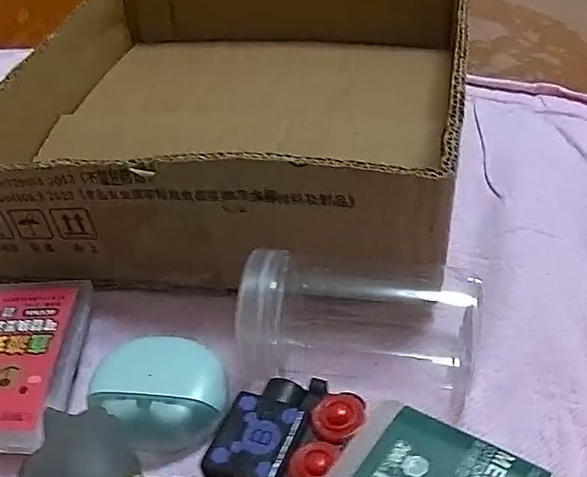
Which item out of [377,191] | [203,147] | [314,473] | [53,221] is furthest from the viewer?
[203,147]

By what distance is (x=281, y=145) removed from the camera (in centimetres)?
36.4

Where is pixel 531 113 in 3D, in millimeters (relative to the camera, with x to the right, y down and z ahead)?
(152, -87, 403)

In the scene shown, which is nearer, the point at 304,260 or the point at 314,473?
the point at 314,473

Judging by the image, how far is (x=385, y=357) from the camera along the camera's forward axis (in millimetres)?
271

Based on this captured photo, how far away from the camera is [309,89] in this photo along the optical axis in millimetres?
415

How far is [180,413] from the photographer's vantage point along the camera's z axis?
0.790 ft

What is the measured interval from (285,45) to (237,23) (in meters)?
0.040

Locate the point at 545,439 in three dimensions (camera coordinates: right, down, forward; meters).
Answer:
(0.100, 0.078, 0.234)

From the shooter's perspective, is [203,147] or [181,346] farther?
[203,147]

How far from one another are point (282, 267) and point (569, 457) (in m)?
0.135

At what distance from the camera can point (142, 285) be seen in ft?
1.016

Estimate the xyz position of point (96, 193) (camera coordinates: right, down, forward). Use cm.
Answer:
(-8.4, -2.2, 27.1)

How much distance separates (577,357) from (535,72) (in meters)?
0.267

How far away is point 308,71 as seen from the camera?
43.3 cm

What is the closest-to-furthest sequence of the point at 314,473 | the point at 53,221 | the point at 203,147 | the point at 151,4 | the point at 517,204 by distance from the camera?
the point at 314,473
the point at 53,221
the point at 517,204
the point at 203,147
the point at 151,4

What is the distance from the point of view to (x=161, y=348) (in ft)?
0.857

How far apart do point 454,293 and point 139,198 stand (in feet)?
0.441

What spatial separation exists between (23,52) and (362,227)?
438 mm

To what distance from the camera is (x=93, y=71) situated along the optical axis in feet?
1.452

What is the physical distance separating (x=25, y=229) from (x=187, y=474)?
143mm

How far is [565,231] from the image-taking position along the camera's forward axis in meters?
0.319

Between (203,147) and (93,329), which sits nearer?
(93,329)
